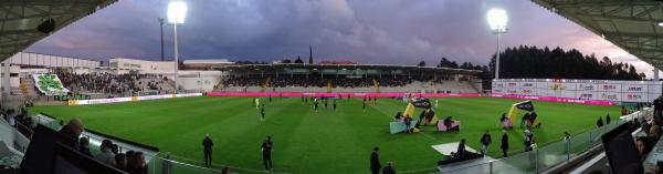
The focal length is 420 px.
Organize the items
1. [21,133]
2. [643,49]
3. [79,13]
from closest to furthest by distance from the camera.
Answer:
[21,133], [79,13], [643,49]

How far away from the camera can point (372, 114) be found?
36.7 m

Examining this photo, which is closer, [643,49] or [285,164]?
[285,164]

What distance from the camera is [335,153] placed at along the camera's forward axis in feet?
60.2

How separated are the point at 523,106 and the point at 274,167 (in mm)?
18803

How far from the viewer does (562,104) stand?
53812mm

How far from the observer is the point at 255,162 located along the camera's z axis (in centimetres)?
1666

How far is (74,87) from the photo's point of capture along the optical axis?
232 ft

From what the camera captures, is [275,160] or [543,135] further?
[543,135]

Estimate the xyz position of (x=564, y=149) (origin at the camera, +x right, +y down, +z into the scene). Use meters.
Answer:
(6.75, 1.80, 12.18)

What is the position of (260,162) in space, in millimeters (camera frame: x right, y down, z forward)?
(-2830, 2983, 16656)

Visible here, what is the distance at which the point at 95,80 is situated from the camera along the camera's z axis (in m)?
75.8

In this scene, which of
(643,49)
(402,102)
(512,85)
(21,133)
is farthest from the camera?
(512,85)

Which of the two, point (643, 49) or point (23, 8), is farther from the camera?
point (643, 49)

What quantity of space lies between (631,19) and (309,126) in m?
18.2

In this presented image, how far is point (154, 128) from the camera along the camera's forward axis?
27.3m

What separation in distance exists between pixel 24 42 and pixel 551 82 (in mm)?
66853

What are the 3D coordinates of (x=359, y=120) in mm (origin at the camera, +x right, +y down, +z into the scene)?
(2146, 2525, 31953)

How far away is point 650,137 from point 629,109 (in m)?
40.4

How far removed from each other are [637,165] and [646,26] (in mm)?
15060

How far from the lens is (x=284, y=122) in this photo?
3011 centimetres

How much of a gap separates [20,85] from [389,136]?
211ft

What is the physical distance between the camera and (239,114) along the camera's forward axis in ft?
119
